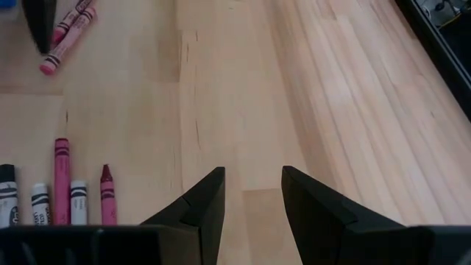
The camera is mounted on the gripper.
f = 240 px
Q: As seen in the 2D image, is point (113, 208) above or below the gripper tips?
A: Point (113, 208) appears below the gripper tips in the 2D image.
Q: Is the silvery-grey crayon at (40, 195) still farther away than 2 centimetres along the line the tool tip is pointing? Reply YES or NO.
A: YES
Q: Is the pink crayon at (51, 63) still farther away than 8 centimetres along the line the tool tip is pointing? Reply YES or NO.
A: YES
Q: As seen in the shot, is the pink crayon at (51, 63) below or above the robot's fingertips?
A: The pink crayon at (51, 63) appears above the robot's fingertips in the shot.
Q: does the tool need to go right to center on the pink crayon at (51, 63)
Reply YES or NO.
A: NO
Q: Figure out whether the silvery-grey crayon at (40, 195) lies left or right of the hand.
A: The answer is left.
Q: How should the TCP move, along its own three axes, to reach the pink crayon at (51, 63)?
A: It's 15.8 centimetres to the left, 4.1 centimetres up and 10.3 centimetres forward in the gripper's frame.
